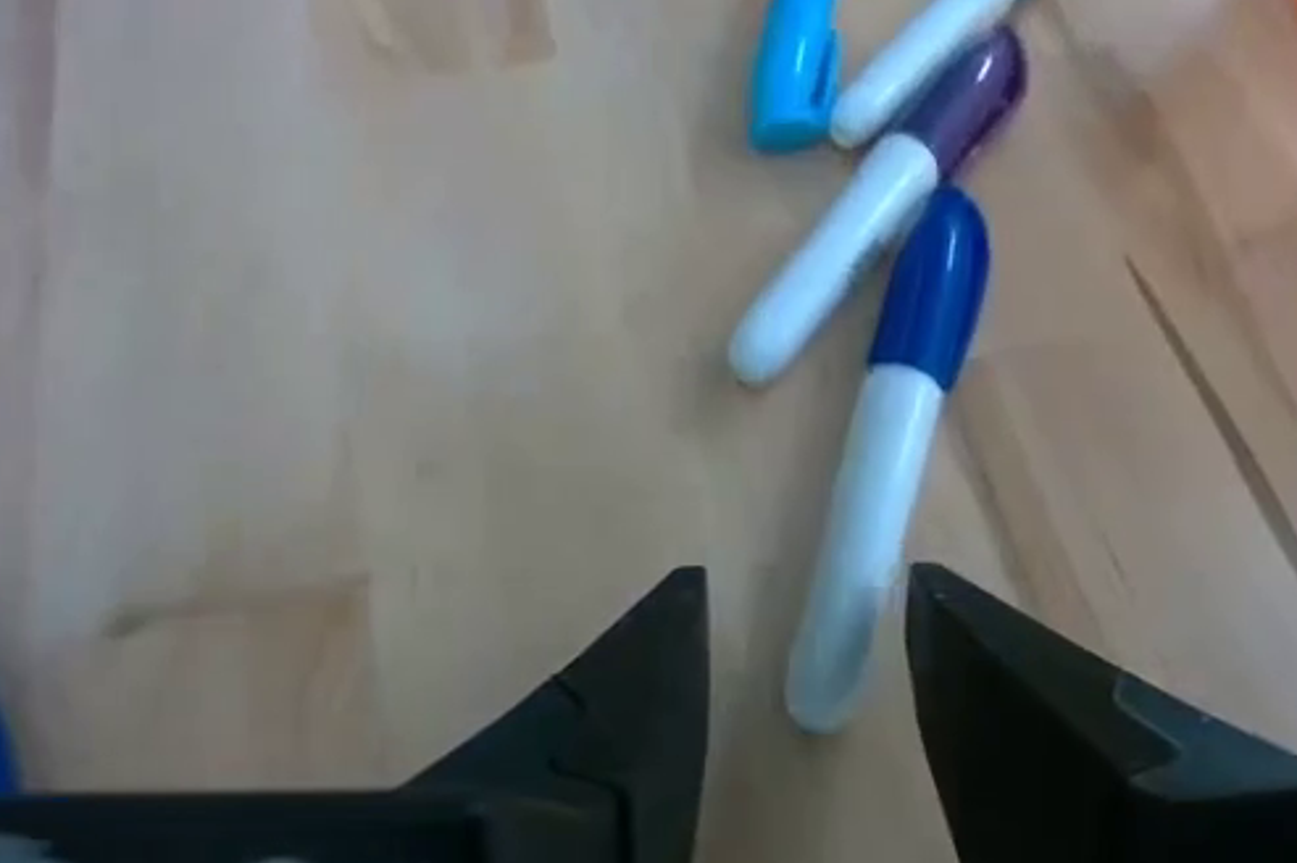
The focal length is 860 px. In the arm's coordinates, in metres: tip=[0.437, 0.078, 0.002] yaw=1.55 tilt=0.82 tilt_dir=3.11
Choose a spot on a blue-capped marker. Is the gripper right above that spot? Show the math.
Blue-capped marker: pixel (937, 288)
Going straight down, the gripper lands at: (820, 619)
Gap right in the image: about 0.020 m
Gap up in the image: about 0.050 m
Image right, in the arm's axes = (cos(yaw), sin(yaw)) = (cos(1.55), sin(1.55)) = (0.021, 1.000)
Image up, in the arm's axes = (-sin(yaw), cos(yaw)) = (-1.000, 0.021)
Move = gap right * image right + gap up * image up = 0.020 * (0.021, 1.000) + 0.050 * (-1.000, 0.021) = (-0.050, 0.021) m
New position = tip + move = (0.437, 0.078) + (-0.050, 0.021) = (0.387, 0.099) m
Distance to move = sqrt((-0.050)^2 + 0.021^2) = 0.054 m
Lined up (within 0.02 m)? 0.054 >= 0.02, so no
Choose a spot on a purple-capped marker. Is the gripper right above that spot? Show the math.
Purple-capped marker: pixel (977, 90)
Going straight down, the gripper lands at: (820, 619)
Gap right in the image: about 0.032 m
Gap up in the image: about 0.096 m
Image right, in the arm's axes = (cos(yaw), sin(yaw)) = (cos(1.55), sin(1.55)) = (0.021, 1.000)
Image up, in the arm's axes = (-sin(yaw), cos(yaw)) = (-1.000, 0.021)
Move = gap right * image right + gap up * image up = 0.032 * (0.021, 1.000) + 0.096 * (-1.000, 0.021) = (-0.095, 0.034) m
New position = tip + move = (0.437, 0.078) + (-0.095, 0.034) = (0.342, 0.112) m
Distance to move = sqrt((-0.095)^2 + 0.034^2) = 0.101 m
Lined up (within 0.02 m)? 0.101 >= 0.02, so no
